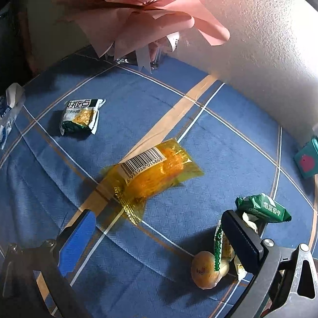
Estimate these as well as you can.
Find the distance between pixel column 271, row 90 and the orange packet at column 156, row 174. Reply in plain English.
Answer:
~360 millimetres
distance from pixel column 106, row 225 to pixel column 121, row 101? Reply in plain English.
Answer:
Estimated: 204 millimetres.
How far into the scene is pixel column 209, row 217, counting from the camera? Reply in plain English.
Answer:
Depth: 181 millimetres.
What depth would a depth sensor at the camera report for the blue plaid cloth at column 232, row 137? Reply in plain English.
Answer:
250 millimetres from the camera.
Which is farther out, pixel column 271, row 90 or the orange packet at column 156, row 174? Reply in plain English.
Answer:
Pixel column 271, row 90 is more distant.
